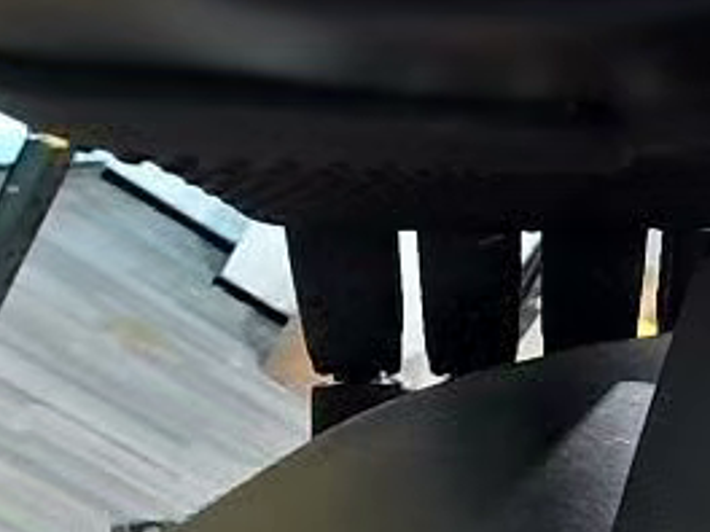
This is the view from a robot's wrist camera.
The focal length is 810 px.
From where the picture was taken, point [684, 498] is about 6.9cm away.
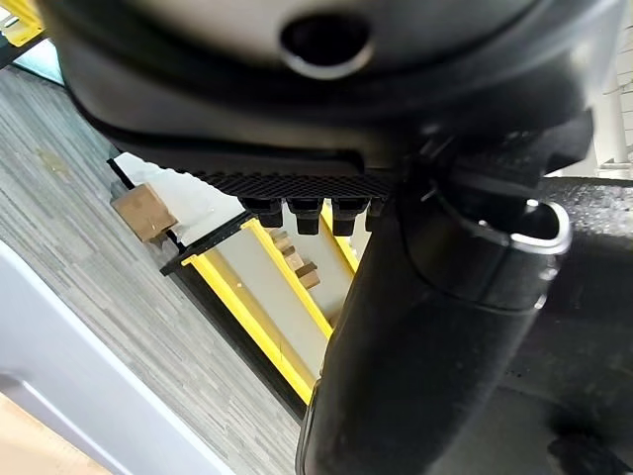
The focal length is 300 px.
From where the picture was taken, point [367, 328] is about 10.9cm away.
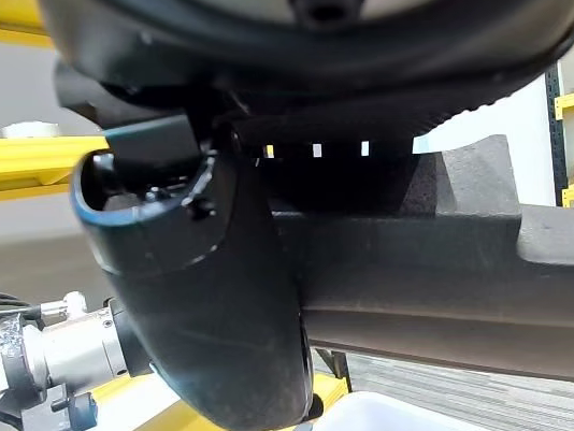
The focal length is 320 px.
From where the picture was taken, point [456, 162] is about 9.6cm away.
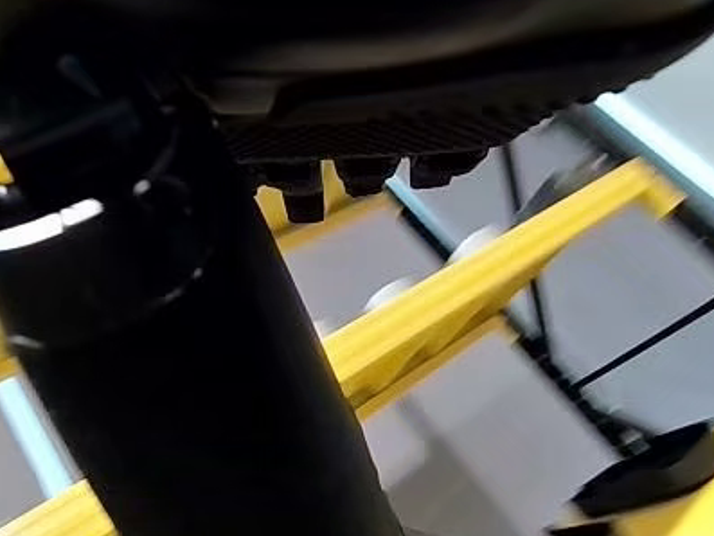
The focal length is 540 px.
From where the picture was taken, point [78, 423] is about 6.5cm away.
